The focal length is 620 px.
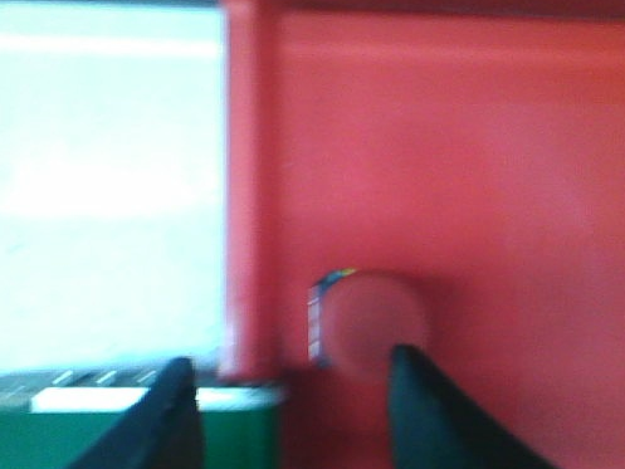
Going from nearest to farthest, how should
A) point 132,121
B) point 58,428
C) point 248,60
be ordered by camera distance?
point 58,428
point 248,60
point 132,121

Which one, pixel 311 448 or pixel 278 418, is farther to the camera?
pixel 311 448

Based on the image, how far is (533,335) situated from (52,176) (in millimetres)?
226

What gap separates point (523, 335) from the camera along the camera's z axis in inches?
11.01

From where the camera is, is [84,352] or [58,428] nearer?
[58,428]

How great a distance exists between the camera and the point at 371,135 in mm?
284

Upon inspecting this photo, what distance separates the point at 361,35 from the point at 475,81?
0.187 ft

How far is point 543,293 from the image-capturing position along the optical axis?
0.927 ft

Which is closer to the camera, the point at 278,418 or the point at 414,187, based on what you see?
the point at 278,418

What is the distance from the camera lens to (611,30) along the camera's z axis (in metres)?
0.297

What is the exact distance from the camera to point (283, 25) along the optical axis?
284 mm

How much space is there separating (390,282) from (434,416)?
11.6 centimetres

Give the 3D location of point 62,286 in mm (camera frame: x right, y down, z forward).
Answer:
(-109, 22, 267)

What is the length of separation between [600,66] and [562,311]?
0.116 metres

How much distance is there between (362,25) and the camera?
0.949 feet

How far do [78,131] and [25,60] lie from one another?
41mm

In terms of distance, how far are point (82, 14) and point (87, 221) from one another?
0.318 ft

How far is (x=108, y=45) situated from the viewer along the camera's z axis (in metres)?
0.284

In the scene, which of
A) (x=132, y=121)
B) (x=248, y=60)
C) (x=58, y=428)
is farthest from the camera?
(x=132, y=121)

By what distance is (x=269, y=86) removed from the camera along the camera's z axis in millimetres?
269

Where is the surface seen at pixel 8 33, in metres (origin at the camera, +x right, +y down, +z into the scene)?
(-0.139, -0.092, 0.280)

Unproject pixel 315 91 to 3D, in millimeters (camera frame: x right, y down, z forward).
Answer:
(1, -66, 284)

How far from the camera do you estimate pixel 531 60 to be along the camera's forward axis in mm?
295
